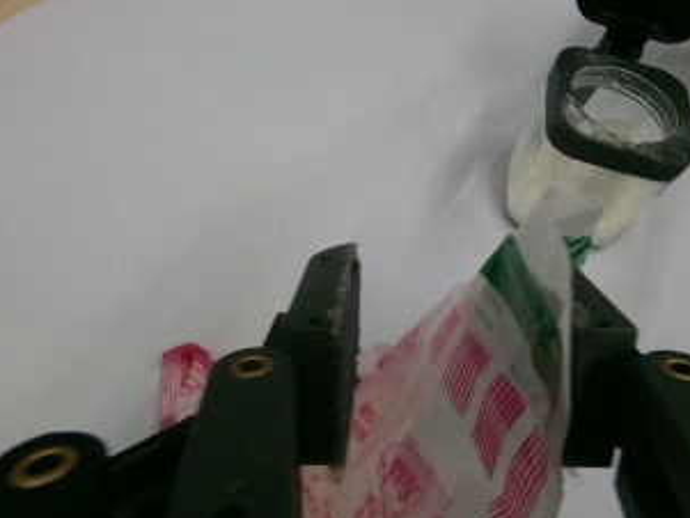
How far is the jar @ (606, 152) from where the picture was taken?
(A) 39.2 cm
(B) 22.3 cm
B
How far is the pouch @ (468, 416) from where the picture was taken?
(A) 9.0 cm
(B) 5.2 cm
A
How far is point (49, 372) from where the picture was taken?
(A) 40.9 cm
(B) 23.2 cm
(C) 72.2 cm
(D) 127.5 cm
B
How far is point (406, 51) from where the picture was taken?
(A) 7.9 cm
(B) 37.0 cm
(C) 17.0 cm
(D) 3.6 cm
B
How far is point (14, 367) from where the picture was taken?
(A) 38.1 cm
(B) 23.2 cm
B
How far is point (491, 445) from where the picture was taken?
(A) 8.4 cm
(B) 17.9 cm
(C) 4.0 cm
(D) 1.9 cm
A
